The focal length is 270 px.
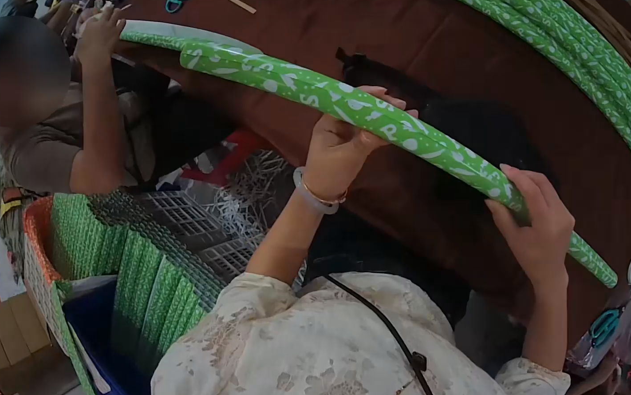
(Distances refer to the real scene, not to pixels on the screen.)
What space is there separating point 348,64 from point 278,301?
1.169 ft

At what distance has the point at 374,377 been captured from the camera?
181 mm

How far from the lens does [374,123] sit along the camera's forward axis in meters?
0.20

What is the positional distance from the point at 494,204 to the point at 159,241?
39.86 inches

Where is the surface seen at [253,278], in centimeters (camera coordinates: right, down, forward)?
(-8.3, 10.5, 34.2)

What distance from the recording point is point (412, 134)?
203 millimetres

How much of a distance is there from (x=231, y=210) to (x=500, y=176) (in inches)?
50.34

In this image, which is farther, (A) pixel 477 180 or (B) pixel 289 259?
(B) pixel 289 259

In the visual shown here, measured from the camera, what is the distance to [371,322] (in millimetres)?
241

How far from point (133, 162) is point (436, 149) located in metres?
0.80

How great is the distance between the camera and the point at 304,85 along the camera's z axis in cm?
19.7

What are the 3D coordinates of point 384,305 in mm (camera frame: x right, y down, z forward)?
(91, 141, 332)

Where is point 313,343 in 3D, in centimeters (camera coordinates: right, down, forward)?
(-0.3, 11.2, 18.9)

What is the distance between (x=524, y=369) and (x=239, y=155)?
133.9 cm

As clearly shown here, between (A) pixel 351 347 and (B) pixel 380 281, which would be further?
(B) pixel 380 281

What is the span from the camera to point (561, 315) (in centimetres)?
18.3

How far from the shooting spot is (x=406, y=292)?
0.34 metres

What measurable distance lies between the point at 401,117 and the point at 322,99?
0.06 m

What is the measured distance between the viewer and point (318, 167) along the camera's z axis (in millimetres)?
267

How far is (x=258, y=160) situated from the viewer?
1.32 meters
